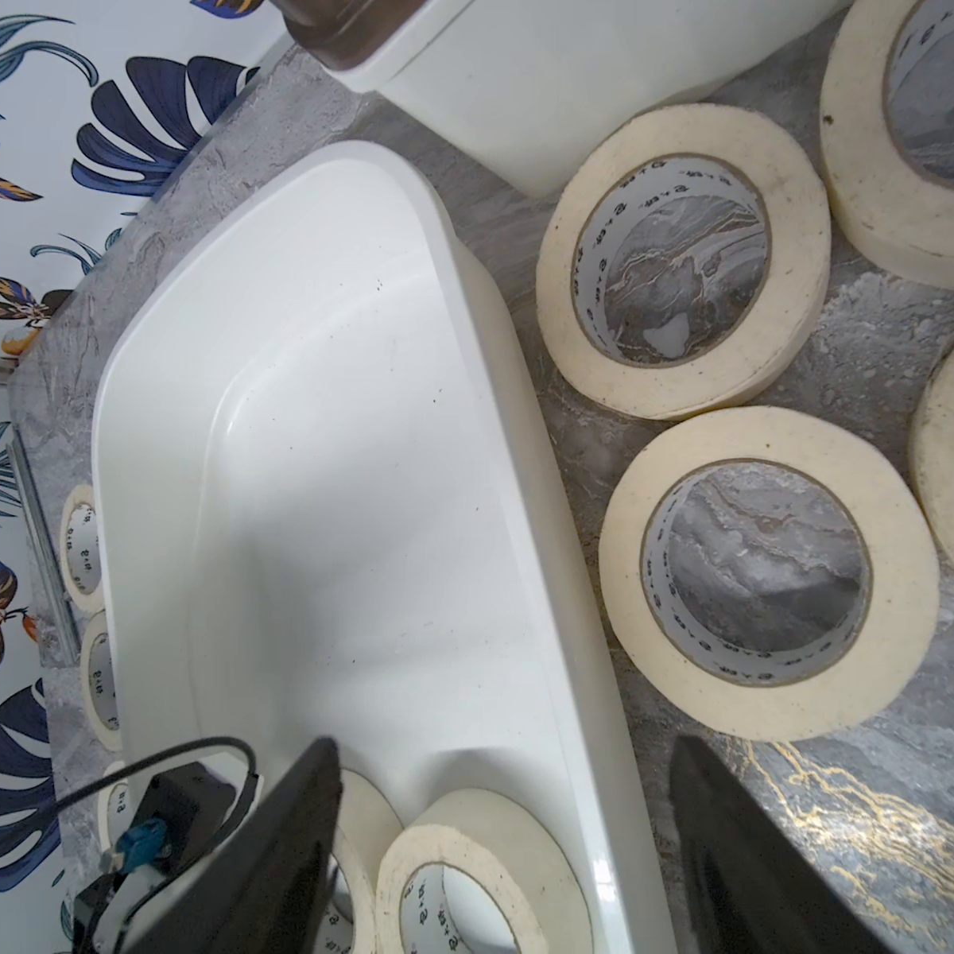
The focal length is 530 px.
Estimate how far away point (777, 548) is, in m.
0.228
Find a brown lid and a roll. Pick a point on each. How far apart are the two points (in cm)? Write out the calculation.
Brown lid: pixel (341, 31), depth: about 16.4 cm
Roll: pixel (665, 335), depth: about 25.2 cm
Difference across the image: about 14.2 cm
Depth difference = 25.2 - 16.4 = 8.8 cm
Distance = sqrt(difference across the image^2 + depth difference^2) = sqrt(14.2^2 + 8.8^2) = 16.7 cm
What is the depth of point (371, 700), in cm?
34.9
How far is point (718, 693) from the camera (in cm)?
20.8
